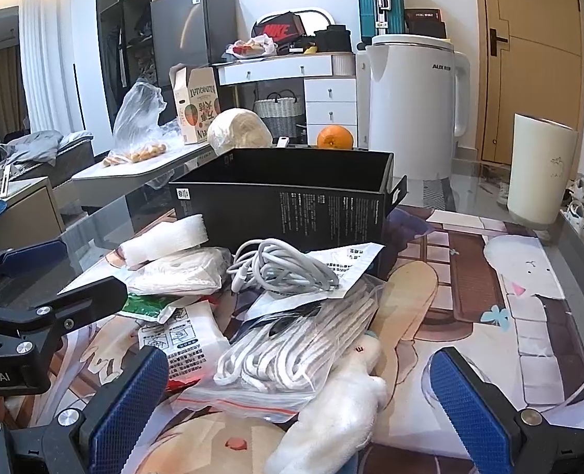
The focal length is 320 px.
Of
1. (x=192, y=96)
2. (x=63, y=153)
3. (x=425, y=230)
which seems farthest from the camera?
(x=63, y=153)

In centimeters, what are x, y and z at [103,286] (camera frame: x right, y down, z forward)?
(-9.4, 2.3, 13.7)

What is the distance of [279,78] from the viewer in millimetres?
1974

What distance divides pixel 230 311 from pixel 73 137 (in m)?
2.052

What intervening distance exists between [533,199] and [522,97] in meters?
2.280

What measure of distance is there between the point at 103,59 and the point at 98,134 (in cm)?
81.5

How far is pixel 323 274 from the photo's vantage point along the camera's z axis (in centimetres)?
15.7

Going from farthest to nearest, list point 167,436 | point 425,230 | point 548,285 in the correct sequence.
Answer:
point 425,230
point 548,285
point 167,436

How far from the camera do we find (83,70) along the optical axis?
244.5 centimetres

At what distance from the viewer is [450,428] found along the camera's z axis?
125 mm

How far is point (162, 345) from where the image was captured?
0.160 meters

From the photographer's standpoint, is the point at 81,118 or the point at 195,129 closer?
the point at 195,129

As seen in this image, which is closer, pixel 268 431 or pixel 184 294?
pixel 268 431

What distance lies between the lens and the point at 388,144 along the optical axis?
461 mm

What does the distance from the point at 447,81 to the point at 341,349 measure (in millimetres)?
429

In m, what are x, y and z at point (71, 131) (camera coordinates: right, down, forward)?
(-2.496, -1.251, 2.835)

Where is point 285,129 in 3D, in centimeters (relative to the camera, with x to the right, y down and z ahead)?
(-4.9, -77.4, 220.6)

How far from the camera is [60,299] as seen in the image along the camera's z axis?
0.118m

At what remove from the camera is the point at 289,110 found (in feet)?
6.920

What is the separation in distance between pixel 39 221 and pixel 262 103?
190.0 cm

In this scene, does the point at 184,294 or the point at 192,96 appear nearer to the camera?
the point at 184,294

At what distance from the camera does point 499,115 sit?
6.230 feet

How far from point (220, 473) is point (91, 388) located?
0.342 ft
